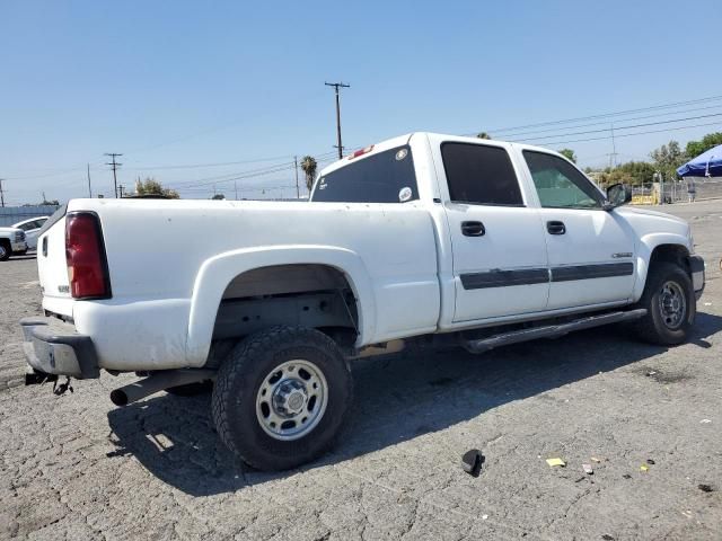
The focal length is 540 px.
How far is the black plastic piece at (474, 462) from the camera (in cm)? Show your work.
Endpoints: (473, 448), (473, 476)
True span ≈ 16.0 cm
Span in pixels = 476 - 448 = 28 px
Distance = focal length × true span / span in pixels = 540 × 16.0 / 28 = 308.6 cm
